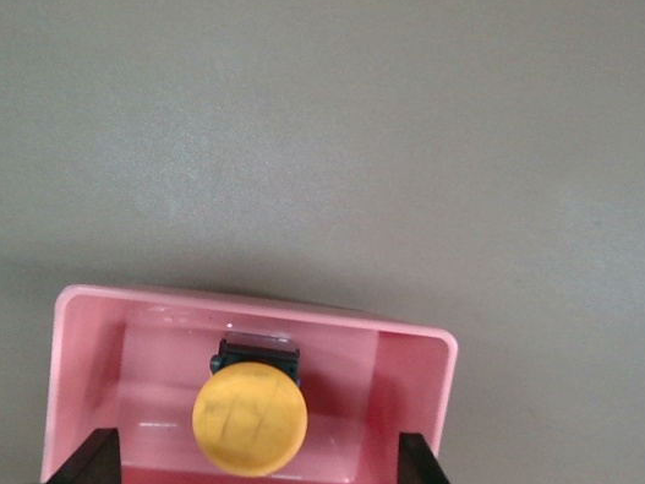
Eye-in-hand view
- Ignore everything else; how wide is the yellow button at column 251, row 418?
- Approximately 0.039 m.
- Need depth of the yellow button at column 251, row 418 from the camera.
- It's about 0.158 m away.
